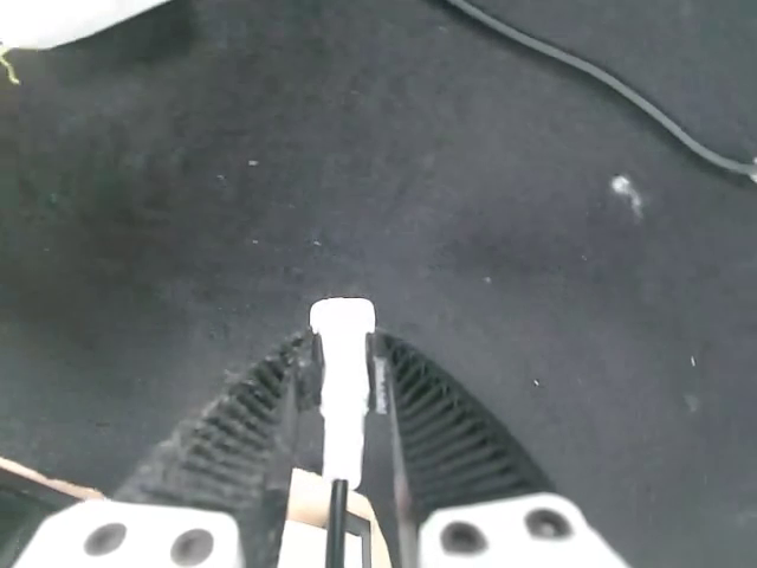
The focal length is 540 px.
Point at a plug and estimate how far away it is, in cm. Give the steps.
Location: (342, 397)
Endpoints: (343, 298), (343, 479)
Size in the image = 479 - 298 = 181 px
Actual size ≈ 4.0 cm
Distance = focal length × actual size / size in the image = 540 × 4.0 / 181 = 11.9 cm
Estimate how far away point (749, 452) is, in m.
0.213
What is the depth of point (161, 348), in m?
0.199
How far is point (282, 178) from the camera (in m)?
0.177
